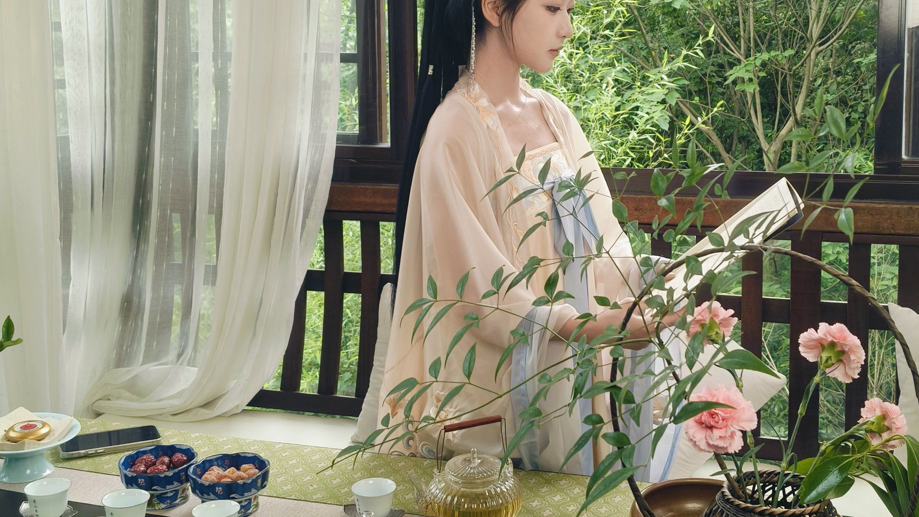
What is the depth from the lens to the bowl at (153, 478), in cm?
145.5
